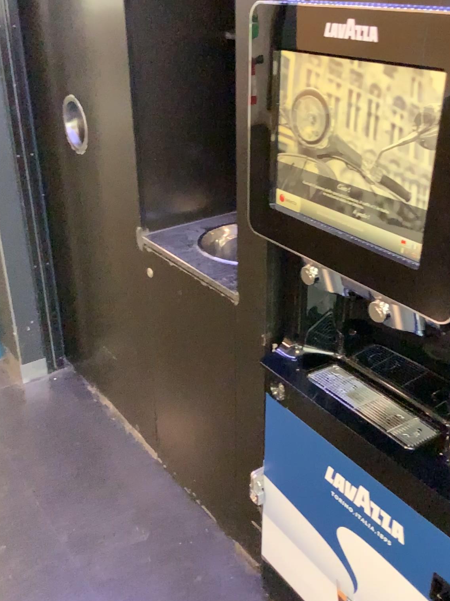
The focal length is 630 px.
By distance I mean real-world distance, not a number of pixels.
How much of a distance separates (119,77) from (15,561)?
1422 millimetres

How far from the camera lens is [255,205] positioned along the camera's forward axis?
1.28 m

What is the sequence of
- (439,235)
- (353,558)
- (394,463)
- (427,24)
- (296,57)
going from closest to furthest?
1. (427,24)
2. (439,235)
3. (296,57)
4. (394,463)
5. (353,558)

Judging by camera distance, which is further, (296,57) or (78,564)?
(78,564)

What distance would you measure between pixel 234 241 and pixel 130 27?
636mm

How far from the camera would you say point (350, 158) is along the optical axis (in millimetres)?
1002

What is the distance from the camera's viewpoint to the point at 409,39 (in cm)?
80

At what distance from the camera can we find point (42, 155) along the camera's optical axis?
2371 mm

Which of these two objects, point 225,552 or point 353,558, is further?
point 225,552

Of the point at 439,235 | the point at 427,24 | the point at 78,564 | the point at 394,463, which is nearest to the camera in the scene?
the point at 427,24

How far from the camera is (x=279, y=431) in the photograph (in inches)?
59.2

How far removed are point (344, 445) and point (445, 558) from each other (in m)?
0.27

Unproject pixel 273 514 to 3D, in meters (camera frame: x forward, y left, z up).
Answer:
(1.63, -0.12, -0.54)

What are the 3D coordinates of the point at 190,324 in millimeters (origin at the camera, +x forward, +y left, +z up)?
(1803, 98, -67)

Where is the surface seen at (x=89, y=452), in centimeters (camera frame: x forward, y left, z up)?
(230, 48, -54)

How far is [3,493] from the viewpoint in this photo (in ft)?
7.01

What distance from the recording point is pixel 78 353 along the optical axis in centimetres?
272

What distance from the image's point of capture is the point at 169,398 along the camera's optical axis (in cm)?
206

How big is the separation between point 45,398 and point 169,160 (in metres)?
1.23

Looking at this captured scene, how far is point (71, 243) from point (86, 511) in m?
0.97

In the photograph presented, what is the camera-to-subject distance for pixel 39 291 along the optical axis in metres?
2.55

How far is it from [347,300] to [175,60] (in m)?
0.94
